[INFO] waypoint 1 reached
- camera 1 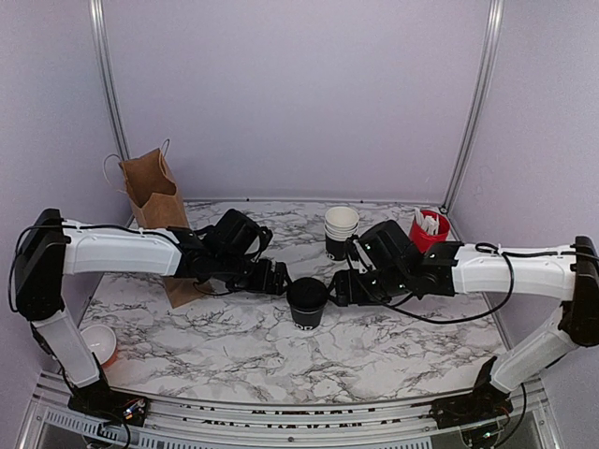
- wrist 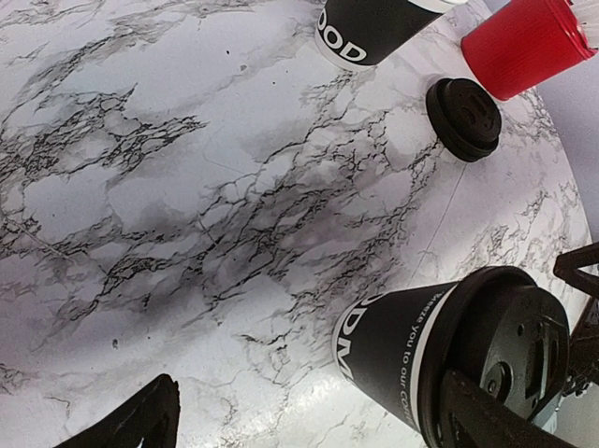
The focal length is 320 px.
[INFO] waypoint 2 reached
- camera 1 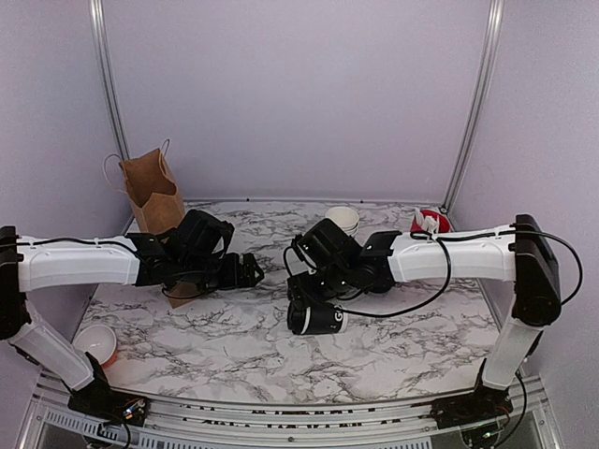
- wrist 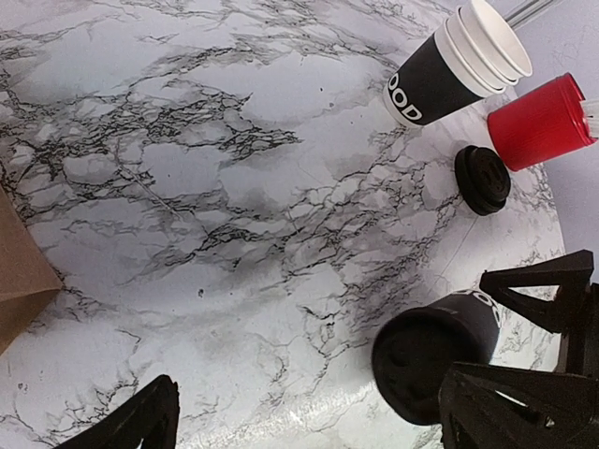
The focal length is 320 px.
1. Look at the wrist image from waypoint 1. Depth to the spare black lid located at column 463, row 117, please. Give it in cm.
Roughly 25.1 cm
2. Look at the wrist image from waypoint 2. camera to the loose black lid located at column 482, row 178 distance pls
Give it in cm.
Roughly 32.3 cm
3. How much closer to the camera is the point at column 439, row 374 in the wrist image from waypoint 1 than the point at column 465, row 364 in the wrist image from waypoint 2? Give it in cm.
4.7 cm
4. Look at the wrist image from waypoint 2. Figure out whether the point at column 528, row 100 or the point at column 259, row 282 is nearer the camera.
The point at column 259, row 282
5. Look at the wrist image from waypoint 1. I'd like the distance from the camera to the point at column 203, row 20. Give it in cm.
Roughly 20.0 cm
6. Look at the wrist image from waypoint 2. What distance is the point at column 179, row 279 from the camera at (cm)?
Roughly 19.2 cm
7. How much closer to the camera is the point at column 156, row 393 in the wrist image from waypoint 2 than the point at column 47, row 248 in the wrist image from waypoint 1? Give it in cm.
6.0 cm
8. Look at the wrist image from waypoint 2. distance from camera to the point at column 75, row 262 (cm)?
Roughly 16.4 cm
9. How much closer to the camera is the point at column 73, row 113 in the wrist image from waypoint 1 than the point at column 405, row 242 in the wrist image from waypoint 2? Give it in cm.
12.8 cm
